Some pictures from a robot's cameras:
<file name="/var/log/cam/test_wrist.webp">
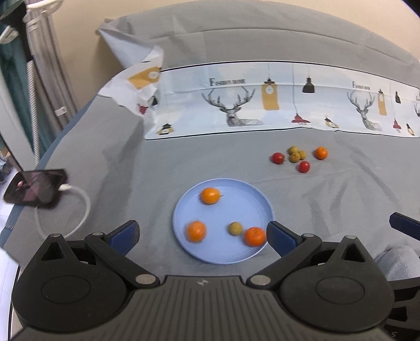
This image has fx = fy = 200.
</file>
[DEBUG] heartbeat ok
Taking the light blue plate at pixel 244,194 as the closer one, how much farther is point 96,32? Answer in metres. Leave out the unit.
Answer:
0.096
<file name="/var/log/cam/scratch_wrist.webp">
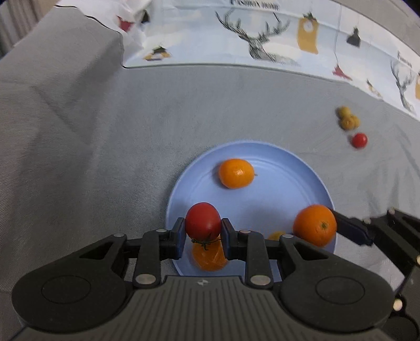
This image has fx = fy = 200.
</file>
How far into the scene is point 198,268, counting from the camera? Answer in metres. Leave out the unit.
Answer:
0.172
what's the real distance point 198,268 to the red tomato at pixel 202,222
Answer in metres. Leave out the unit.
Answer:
0.071
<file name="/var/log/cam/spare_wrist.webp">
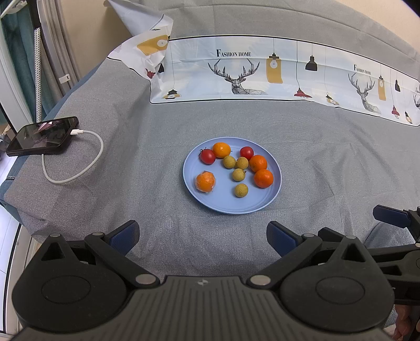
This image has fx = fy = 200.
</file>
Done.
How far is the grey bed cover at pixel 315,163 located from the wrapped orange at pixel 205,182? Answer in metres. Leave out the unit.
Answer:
0.268
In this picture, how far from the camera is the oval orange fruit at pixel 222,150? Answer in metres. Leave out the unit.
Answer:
0.400
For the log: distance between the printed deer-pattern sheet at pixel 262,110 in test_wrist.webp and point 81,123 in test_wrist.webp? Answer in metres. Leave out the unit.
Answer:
0.581
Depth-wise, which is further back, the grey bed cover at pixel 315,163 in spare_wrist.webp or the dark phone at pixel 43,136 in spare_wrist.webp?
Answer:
grey bed cover
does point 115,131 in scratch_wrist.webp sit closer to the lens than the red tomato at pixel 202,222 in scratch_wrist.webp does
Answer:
No
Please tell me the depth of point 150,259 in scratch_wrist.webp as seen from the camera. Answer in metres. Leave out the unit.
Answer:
0.073
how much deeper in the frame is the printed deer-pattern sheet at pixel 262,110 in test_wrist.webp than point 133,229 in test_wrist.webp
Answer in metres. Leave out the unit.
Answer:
0.532
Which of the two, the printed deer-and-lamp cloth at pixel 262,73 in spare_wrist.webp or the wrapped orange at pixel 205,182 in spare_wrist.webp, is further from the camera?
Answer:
printed deer-and-lamp cloth
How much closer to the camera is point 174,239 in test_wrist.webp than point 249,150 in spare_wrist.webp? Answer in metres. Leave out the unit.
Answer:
0.053
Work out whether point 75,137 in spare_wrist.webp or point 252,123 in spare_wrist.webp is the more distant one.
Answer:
point 252,123 in spare_wrist.webp
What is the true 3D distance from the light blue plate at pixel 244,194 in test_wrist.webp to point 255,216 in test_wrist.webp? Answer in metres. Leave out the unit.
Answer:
0.057
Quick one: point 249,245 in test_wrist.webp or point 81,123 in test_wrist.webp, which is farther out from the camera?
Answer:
point 81,123 in test_wrist.webp
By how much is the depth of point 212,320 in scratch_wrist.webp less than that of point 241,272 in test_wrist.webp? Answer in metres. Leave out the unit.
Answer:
0.255
